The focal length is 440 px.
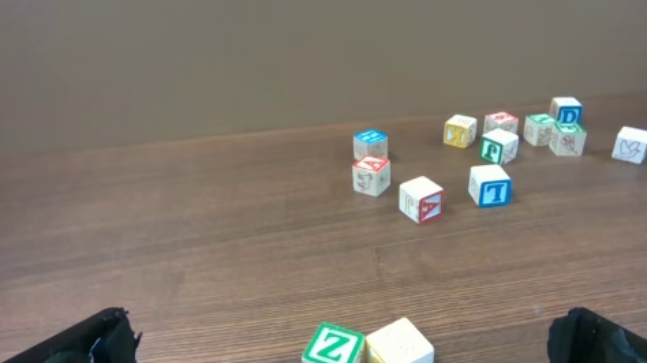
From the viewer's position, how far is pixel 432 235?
393mm

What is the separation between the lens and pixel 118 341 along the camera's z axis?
93 millimetres

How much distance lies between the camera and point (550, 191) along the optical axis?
1.432 feet

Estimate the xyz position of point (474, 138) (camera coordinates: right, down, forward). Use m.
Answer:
(0.191, -0.054, 0.547)

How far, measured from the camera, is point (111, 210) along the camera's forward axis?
1.542ft

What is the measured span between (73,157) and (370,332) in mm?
470

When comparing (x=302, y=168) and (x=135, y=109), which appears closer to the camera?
(x=302, y=168)

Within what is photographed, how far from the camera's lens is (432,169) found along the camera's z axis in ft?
1.607

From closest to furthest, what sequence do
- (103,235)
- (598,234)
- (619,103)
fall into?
(598,234), (103,235), (619,103)

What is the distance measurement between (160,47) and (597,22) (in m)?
0.585

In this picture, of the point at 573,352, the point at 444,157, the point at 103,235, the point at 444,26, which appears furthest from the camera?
the point at 444,26

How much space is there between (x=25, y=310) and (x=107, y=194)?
168 millimetres

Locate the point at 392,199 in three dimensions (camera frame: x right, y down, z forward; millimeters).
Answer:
(70, 18, 445)

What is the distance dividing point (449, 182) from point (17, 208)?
463 millimetres

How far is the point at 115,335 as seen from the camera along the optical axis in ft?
0.300

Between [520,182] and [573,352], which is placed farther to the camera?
[520,182]

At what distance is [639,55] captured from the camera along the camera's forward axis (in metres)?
0.619

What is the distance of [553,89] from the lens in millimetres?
633

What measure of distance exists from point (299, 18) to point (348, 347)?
0.416 m

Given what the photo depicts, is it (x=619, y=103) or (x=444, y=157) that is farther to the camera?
(x=619, y=103)

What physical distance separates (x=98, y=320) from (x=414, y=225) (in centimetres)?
34.4

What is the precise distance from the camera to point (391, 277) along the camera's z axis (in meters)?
0.351

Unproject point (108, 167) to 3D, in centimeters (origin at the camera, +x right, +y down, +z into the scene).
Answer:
(-26.1, -1.8, 55.6)
